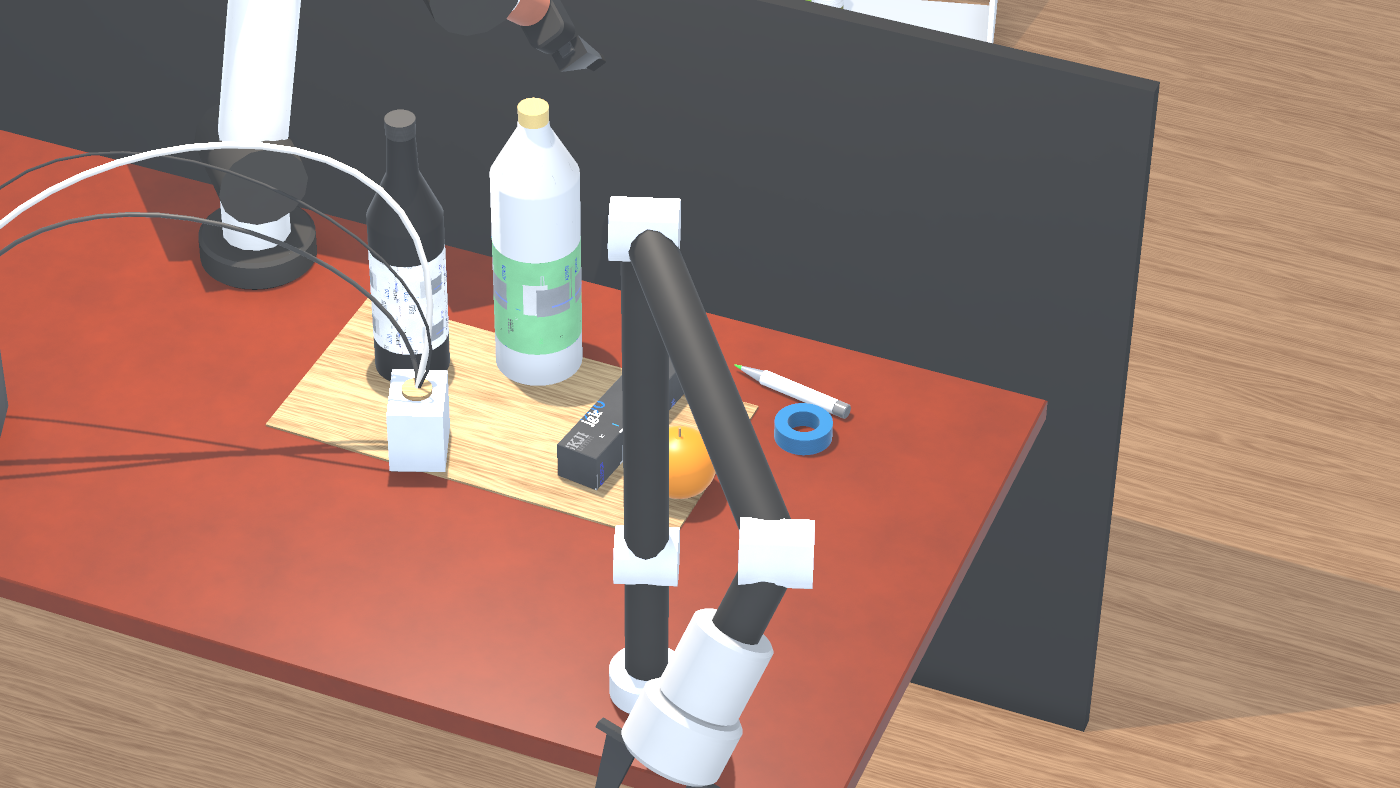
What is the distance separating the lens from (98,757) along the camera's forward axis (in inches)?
165.88

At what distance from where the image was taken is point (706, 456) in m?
3.444

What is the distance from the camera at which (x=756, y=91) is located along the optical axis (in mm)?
3873

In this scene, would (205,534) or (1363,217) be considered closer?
(205,534)

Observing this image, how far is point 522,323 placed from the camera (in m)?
3.560

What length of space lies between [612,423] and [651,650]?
353 mm

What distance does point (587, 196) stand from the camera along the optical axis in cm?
405.6

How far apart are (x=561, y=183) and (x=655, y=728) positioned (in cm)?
88.7

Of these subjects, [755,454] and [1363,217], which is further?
[1363,217]

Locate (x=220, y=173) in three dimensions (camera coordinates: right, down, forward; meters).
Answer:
(-0.487, -0.224, 3.638)

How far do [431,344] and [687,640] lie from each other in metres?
0.806

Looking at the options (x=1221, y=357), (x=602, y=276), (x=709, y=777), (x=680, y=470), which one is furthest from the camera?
(x=1221, y=357)

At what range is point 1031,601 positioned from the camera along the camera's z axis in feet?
13.675

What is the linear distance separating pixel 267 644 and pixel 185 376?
0.408m

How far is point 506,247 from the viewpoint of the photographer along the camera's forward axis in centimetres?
350.9

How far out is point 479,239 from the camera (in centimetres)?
415.9

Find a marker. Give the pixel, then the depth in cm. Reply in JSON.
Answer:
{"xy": [798, 391], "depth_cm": 358.9}

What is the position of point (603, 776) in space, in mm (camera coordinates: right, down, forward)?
(-75, 295, 2769)
